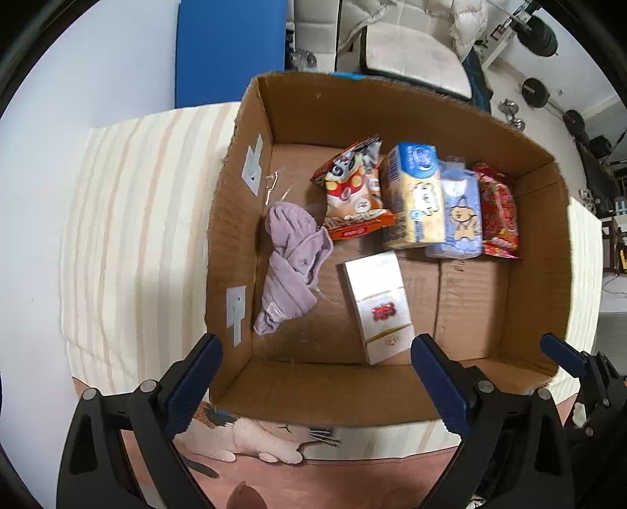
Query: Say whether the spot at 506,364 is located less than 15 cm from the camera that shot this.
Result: nope
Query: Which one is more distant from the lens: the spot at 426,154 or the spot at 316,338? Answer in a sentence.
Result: Between the spot at 426,154 and the spot at 316,338, the object deeper in the scene is the spot at 316,338.
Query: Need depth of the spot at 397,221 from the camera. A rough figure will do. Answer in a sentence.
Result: The spot at 397,221 lies at roughly 20 cm from the camera.
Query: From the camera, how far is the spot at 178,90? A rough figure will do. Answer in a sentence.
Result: The spot at 178,90 has a depth from the camera of 43 cm.
